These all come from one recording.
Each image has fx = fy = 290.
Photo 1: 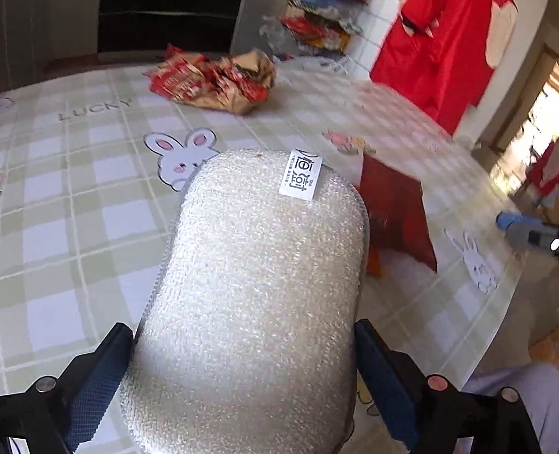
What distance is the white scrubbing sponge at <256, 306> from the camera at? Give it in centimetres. That's 9.9 cm.
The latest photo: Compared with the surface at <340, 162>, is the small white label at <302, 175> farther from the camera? no
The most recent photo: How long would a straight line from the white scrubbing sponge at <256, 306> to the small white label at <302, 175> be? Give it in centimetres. About 6.0 cm.
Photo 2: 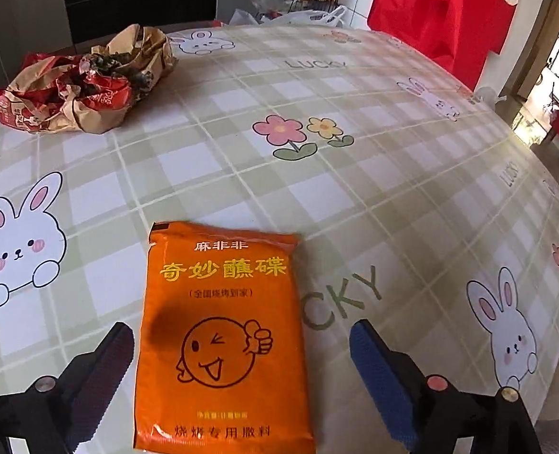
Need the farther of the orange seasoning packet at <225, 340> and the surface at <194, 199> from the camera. Looks like the surface at <194, 199>.
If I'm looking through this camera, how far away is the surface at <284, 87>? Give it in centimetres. Around 26.7 cm.
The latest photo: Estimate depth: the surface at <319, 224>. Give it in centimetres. 17.4 cm.
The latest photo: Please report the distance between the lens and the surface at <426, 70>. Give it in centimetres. Somewhere near 42.8 cm.
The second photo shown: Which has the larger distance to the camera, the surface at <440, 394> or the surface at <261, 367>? The surface at <261, 367>.
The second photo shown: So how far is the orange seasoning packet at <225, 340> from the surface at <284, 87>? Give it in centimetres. approx 24.1 cm
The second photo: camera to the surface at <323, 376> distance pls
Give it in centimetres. The surface at <323, 376> sits about 12.4 cm away.
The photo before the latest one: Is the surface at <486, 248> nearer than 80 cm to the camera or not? yes
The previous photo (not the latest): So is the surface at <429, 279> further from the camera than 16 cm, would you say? yes
